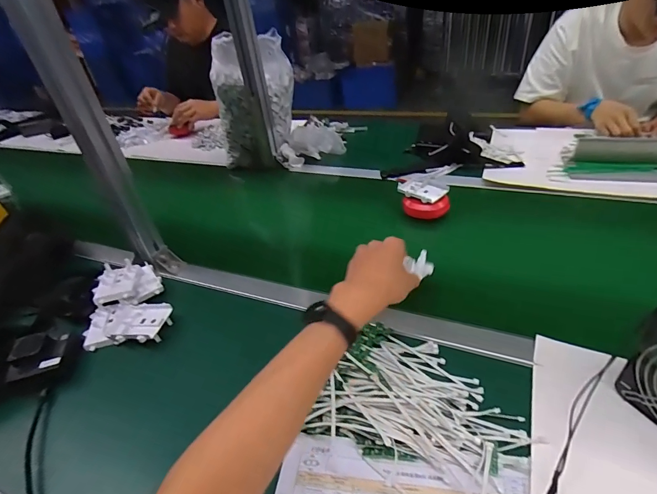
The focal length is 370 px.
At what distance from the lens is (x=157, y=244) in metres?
0.668

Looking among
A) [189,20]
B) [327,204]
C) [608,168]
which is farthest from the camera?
[189,20]

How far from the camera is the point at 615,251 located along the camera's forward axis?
0.645m

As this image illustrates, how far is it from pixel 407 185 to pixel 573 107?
674mm

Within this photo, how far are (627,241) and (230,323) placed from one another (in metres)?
0.678

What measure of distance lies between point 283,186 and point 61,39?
613mm

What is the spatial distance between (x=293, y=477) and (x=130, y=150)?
113.9 cm

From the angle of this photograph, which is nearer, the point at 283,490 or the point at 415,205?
the point at 283,490

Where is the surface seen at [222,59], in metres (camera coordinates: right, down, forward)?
(-0.250, -0.440, 0.876)

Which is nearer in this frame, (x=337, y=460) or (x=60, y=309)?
(x=337, y=460)

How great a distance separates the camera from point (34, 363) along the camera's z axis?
50.7 cm

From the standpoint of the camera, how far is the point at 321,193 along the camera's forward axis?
3.359ft

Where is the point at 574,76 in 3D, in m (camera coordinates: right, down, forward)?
(0.669, -0.462, 1.012)

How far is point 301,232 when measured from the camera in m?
1.095

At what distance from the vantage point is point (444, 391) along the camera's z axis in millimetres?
430

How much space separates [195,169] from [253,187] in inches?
28.38

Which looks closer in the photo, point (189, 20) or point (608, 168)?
point (608, 168)

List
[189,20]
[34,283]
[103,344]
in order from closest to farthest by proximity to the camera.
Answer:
[103,344] < [34,283] < [189,20]

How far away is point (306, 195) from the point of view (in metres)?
1.037

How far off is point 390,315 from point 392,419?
22.0cm

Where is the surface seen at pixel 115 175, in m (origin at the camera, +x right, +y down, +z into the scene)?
(-0.331, -0.111, 0.580)

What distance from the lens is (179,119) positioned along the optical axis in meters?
1.201

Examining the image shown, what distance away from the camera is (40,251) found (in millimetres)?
734
